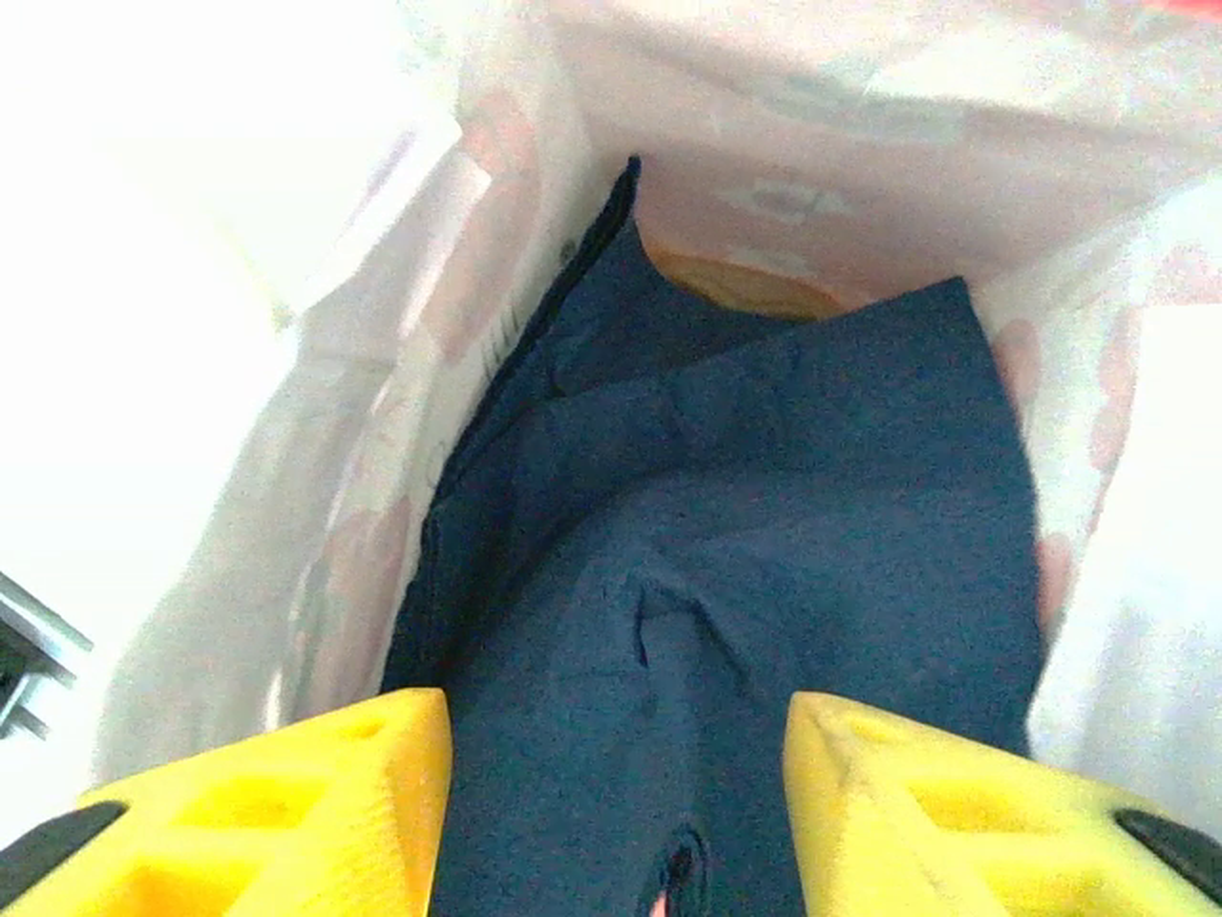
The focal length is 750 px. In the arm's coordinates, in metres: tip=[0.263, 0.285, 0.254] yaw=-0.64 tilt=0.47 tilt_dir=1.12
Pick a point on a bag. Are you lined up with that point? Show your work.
Bag: at (382, 344)
Where the gripper would land: (640, 634)
Error right in the picture ≈ -0.040 m
Error up in the picture ≈ 0.052 m
Picture right, in the arm's axes = (cos(yaw), sin(yaw)) = (cos(-0.64), sin(-0.64)) = (0.802, -0.597)
Picture up, in the arm's axes = (-sin(yaw), cos(yaw)) = (0.597, 0.802)
Move = error right * picture right + error up * picture up = -0.040 * (0.802, -0.597) + 0.052 * (0.597, 0.802) = (-0.001, 0.066) m
Target = tip + move = (0.263, 0.285) + (-0.001, 0.066) = (0.262, 0.351) m
Length of the move = sqrt((-0.001)^2 + 0.066^2) = 0.066 m
Lined up (within 0.02 m)? 0.066 >= 0.02, so no
